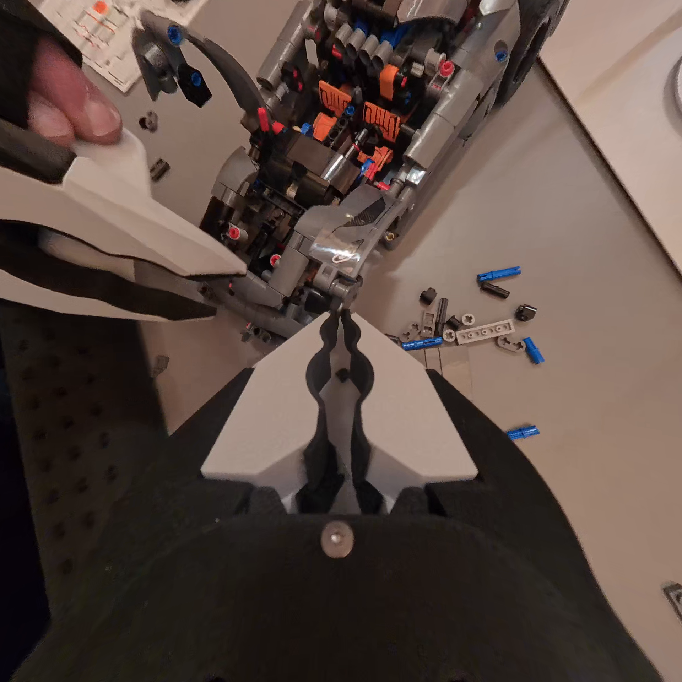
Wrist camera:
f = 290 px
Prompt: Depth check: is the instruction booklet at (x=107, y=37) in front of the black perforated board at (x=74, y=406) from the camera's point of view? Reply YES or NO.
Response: NO

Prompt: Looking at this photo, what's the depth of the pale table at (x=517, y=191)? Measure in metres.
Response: 0.180 metres

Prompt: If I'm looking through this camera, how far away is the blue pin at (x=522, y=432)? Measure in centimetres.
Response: 15.9 centimetres

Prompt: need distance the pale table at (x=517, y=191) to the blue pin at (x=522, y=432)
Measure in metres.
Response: 0.146 metres

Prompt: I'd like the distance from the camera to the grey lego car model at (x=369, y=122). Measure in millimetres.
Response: 160 millimetres

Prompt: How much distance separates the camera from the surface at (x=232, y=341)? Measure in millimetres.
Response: 200 millimetres

